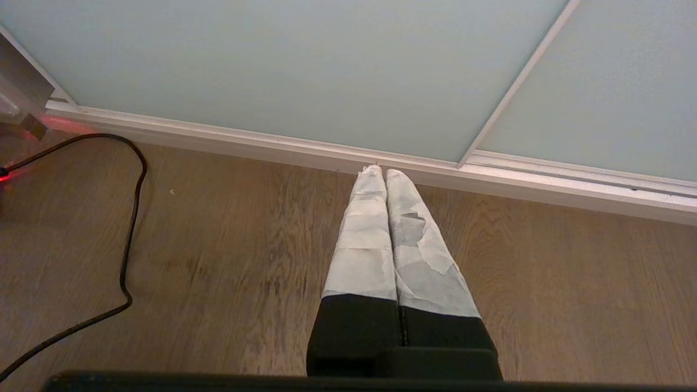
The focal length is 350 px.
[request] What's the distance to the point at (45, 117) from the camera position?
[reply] 0.764 m
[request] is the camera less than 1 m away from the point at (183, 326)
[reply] Yes
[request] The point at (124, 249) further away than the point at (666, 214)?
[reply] No
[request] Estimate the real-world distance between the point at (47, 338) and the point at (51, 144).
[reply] 0.424 m
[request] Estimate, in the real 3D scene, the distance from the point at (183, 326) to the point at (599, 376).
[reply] 0.800 m
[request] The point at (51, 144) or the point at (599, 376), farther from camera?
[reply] The point at (51, 144)
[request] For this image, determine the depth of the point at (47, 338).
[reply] 0.621 m
